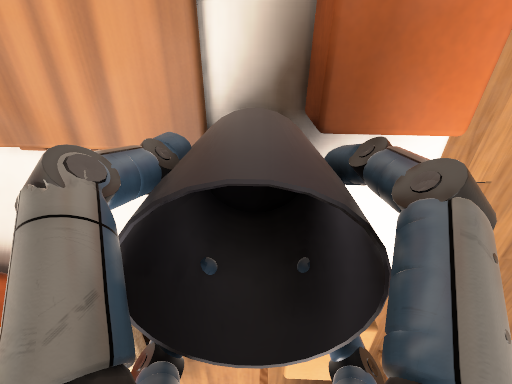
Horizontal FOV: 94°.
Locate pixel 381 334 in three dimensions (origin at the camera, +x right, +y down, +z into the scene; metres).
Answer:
(0.793, 0.901, 1.513)

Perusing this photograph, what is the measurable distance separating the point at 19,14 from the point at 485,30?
276mm

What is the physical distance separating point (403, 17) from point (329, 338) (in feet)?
0.510

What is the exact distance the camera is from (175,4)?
154mm

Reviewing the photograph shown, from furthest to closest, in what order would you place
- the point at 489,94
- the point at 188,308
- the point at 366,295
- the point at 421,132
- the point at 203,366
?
the point at 203,366 > the point at 489,94 > the point at 421,132 > the point at 188,308 > the point at 366,295

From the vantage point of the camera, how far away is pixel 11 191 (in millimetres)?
244

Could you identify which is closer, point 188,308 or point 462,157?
point 188,308

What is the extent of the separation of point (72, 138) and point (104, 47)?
0.081 metres

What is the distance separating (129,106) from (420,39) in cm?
19.3

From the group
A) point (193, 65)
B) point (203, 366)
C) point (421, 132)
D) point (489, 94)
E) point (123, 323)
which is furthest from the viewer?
point (203, 366)

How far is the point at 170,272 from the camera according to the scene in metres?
0.125

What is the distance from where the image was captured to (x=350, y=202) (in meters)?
0.074

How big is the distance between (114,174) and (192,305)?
3.43 inches

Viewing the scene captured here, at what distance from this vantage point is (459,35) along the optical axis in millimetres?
119

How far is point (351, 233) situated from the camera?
0.374 feet

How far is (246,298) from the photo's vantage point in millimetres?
142

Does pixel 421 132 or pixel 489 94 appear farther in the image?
pixel 489 94

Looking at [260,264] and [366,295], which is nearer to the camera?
[366,295]

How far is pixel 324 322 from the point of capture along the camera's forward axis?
0.114 meters

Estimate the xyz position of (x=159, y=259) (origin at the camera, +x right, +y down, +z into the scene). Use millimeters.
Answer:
(-48, 34, 120)

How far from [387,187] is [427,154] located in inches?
7.02

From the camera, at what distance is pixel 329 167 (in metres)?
0.100

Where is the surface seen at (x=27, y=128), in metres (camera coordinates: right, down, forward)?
(-0.188, -0.052, 0.197)
